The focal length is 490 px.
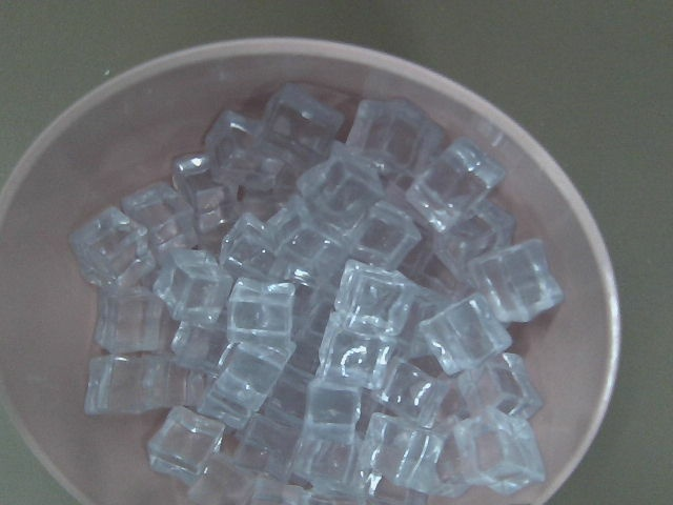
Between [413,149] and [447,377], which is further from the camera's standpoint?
[447,377]

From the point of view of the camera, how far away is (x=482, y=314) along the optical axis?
0.18 meters

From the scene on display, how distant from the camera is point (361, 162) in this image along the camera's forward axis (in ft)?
0.58

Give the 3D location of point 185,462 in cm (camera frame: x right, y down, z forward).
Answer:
(-6.5, 8.9, 20.9)

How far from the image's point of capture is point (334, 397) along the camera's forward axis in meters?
0.20

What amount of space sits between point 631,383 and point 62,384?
279 millimetres

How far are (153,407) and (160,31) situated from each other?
0.16 m

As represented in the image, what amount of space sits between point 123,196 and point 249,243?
0.177 ft

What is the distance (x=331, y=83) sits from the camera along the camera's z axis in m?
0.16

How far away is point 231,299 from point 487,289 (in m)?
0.10

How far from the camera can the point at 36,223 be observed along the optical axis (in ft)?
0.60

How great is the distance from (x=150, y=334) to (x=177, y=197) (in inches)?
2.27

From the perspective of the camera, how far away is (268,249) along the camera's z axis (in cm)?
19.6

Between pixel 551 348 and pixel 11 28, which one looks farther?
pixel 11 28

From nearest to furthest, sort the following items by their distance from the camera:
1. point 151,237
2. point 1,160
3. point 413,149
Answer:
point 413,149 → point 151,237 → point 1,160

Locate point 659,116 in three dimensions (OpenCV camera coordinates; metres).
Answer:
(0.142, -0.061, 0.214)

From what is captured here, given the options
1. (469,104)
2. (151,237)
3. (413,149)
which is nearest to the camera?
(469,104)

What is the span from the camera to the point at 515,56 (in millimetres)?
207

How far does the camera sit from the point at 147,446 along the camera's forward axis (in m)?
0.21

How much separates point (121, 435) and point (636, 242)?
25.2 centimetres

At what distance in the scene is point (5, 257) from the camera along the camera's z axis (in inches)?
7.03

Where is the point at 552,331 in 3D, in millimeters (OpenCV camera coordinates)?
(79, 28, 180)
